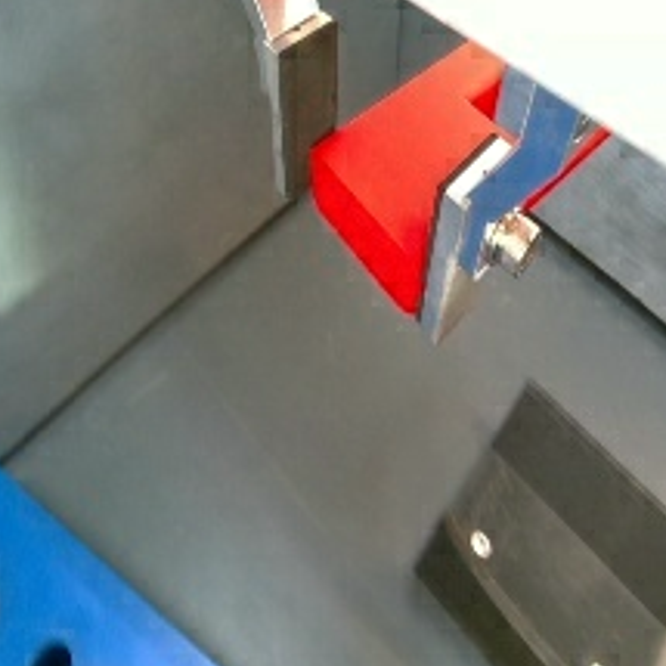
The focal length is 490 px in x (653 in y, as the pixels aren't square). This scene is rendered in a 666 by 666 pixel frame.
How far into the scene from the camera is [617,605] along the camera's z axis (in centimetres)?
26.6

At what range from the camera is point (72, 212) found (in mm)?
303

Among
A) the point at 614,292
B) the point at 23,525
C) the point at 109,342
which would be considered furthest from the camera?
the point at 614,292

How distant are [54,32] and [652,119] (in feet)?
1.075

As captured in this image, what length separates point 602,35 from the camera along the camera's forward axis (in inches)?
2.50

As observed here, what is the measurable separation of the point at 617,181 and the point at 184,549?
0.354 m

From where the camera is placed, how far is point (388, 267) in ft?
0.483

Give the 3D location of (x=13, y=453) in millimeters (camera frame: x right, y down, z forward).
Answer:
(-197, 56, 299)

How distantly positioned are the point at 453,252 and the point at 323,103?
6.4 centimetres

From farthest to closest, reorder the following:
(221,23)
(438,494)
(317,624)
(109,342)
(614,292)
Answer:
1. (614,292)
2. (221,23)
3. (109,342)
4. (438,494)
5. (317,624)

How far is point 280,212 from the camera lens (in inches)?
15.29

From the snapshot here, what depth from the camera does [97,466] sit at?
0.979 feet

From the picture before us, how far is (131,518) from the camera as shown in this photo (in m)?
0.286

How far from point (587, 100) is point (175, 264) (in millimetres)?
309

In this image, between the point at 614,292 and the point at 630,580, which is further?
the point at 614,292

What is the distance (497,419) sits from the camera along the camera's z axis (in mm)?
319

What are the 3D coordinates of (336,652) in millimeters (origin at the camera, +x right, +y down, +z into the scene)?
(2, 129, 260)

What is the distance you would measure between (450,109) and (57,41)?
0.250 meters

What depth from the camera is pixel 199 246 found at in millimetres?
348

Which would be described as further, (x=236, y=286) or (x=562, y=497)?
(x=236, y=286)

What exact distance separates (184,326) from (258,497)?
10.9 centimetres

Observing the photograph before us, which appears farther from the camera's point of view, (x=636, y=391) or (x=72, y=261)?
(x=636, y=391)

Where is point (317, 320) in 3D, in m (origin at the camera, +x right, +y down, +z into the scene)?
(-0.011, -0.007, 0.348)
